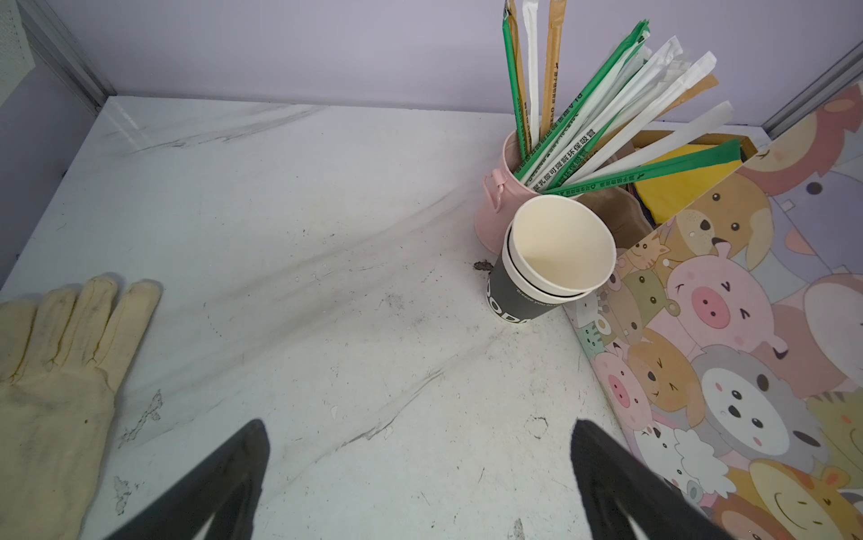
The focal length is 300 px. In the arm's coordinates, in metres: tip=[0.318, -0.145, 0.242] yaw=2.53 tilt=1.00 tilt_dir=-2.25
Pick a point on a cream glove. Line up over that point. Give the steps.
Cream glove: at (67, 349)
Where the gripper would land: (396, 451)
Offset right in the picture ≈ -0.317 m
Offset up in the picture ≈ 0.082 m
Picture right, in the arm's axes = (cos(yaw), sin(yaw)) = (cos(2.53), sin(2.53)) = (-0.819, 0.574)
Picture up, in the arm's axes = (-sin(yaw), cos(yaw)) = (-0.574, -0.819)
Move = offset right · picture right + offset up · picture up = -0.317 · (-0.819, 0.574) + 0.082 · (-0.574, -0.819) = (0.213, -0.249) m
New position = tip + move = (0.318, -0.145) + (0.213, -0.249) = (0.531, -0.394) m
Distance to move = √(0.213² + (-0.249)²) = 0.328 m
Lined up before moving (within 0.02 m)? 0.328 ≥ 0.02, so no
